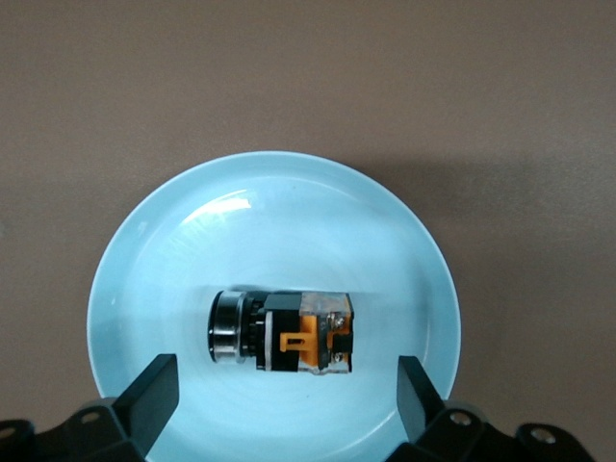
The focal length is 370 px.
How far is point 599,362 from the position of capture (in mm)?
203

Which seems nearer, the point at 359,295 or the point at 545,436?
the point at 545,436

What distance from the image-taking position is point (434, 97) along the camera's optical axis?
0.186 meters

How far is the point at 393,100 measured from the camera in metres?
0.187

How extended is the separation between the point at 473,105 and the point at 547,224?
74 mm

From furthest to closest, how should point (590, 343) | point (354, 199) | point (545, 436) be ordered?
point (590, 343) → point (354, 199) → point (545, 436)

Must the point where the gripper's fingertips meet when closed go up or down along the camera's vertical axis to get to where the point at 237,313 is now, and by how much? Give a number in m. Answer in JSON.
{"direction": "up", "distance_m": 0.026}

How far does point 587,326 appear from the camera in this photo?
0.659 feet

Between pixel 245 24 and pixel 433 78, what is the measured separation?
0.318 feet

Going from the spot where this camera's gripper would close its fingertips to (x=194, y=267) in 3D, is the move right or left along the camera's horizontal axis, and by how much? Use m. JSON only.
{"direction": "left", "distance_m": 0.049}

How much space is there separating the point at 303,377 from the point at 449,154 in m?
0.139

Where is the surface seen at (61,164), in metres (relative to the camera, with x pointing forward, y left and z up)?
(0.191, 0.129, 0.037)

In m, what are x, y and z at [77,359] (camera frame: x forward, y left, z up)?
(0.204, 0.129, -0.069)

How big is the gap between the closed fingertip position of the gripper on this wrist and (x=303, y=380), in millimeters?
38

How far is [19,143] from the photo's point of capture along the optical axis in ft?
0.623

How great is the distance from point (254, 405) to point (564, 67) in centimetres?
23.6

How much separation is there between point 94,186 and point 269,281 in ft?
0.339

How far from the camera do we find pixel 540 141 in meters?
0.189

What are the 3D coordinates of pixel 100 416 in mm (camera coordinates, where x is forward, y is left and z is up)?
(105, 60, -51)

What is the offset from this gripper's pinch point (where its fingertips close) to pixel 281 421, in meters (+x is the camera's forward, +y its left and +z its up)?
(0.037, 0.006, -0.039)

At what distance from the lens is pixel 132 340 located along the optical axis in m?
0.192

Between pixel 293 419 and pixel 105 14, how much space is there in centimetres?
22.9

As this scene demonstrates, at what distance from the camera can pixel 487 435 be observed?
10.1 cm

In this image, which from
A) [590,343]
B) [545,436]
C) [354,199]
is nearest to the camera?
[545,436]

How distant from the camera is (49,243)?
0.196 m

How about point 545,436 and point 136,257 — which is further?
point 136,257
